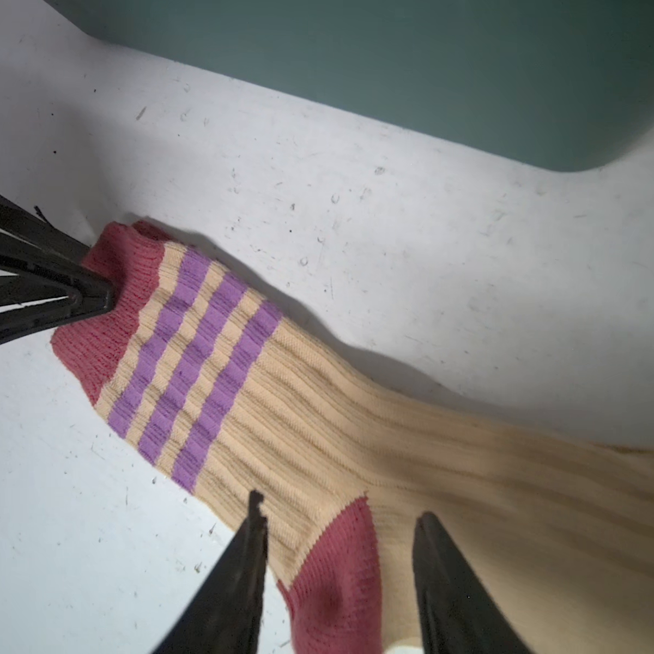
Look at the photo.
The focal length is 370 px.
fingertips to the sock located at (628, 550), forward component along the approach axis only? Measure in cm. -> Roughly 0.9 centimeters ahead of the tips.
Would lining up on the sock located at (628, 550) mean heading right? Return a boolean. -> True
